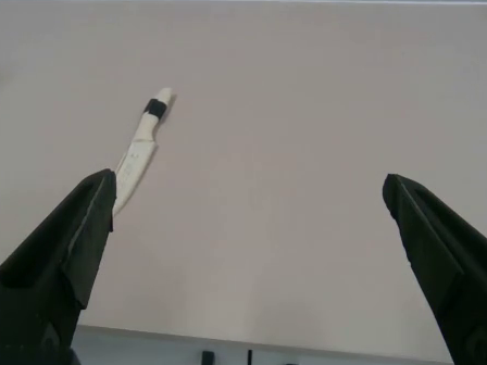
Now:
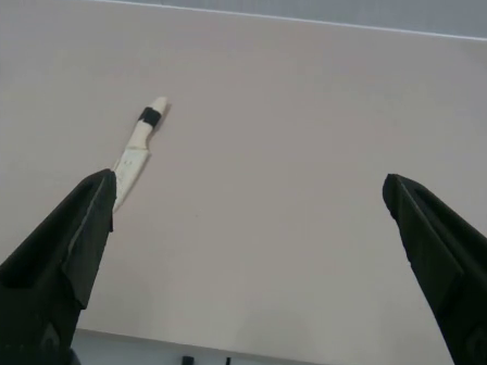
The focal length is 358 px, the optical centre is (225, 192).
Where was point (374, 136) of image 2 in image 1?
[390, 112]
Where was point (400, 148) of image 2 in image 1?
[419, 122]
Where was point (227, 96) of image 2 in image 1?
[233, 83]
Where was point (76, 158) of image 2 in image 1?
[82, 155]
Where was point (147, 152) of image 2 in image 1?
[154, 144]
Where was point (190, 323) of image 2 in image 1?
[203, 315]
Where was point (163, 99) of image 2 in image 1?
[168, 89]
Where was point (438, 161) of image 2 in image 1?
[461, 133]
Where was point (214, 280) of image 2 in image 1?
[227, 270]
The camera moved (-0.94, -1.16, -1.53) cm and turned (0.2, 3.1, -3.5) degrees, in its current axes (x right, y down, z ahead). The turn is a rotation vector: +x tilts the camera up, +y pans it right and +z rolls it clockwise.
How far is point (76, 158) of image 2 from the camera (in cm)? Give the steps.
In image 1: (82, 155)
Lens distortion: small
With the camera's turn undone = (82, 155) rotated by (-0.2, -3.1, 3.5) degrees = (62, 146)
Disparity in x = 62 - 76 = -14 px
Pixels from centre = 62 - 225 = -163 px
Depth = (focal length × move right - pixels from centre × move ahead) / disparity = (358 × (-0.94) - (-163) × (-1.53)) / (-14) = (-336.52 - 249.39) / (-14) = -585.91 / (-14) = 41.9 cm
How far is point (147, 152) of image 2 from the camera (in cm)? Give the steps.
In image 1: (154, 144)
Lens distortion: small
With the camera's turn undone = (154, 144) rotated by (-0.2, -3.1, 3.5) degrees = (137, 140)
Disparity in y = 140 - 152 = -12 px
Pixels from centre = 140 - 192 = -52 px
Depth = (focal length × move down - pixels from centre × move ahead) / disparity = (358 × (-1.16) - (-52) × (-1.53)) / (-12) = (-415.28 - 79.56) / (-12) = -494.84 / (-12) = 41.2 cm
